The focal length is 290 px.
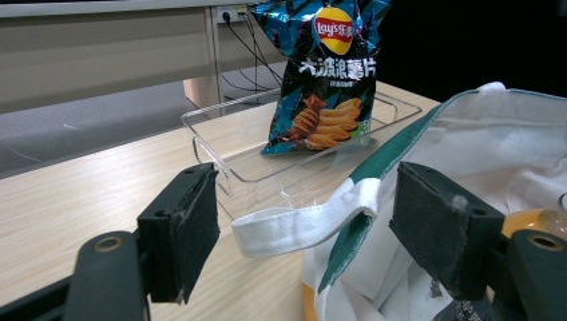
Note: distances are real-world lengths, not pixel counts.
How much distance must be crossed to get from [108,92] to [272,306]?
1.375 metres

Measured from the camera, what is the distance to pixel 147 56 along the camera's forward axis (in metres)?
1.332

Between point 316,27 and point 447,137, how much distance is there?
174 mm

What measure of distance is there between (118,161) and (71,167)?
56mm

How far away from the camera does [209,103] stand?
1.799 meters

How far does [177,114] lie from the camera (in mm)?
1813

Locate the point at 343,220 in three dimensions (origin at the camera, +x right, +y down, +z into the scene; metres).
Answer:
(0.030, 0.030, 0.147)

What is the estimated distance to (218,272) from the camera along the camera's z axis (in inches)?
10.01

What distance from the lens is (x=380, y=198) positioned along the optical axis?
0.143m

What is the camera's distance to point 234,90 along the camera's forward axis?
2156 mm

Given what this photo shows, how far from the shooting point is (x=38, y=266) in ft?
0.835

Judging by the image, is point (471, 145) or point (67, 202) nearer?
point (471, 145)

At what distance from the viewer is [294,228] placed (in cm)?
16.4

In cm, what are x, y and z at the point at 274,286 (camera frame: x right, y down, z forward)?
(-0.8, 10.6, 24.3)

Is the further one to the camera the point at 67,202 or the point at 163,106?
the point at 163,106

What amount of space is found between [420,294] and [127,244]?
9.69 inches

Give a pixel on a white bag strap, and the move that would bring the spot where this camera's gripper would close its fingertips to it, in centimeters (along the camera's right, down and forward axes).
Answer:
[294, 224], offset (-0.3, 2.8, 5.1)
